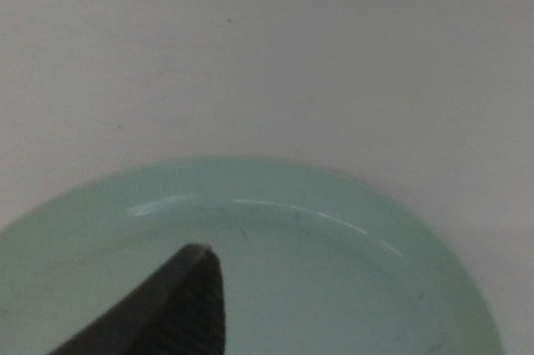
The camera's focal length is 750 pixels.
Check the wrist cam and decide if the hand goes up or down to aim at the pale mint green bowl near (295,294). down
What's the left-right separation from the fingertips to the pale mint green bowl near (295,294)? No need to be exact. left 3 cm
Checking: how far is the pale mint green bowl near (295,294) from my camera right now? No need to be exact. 27 cm
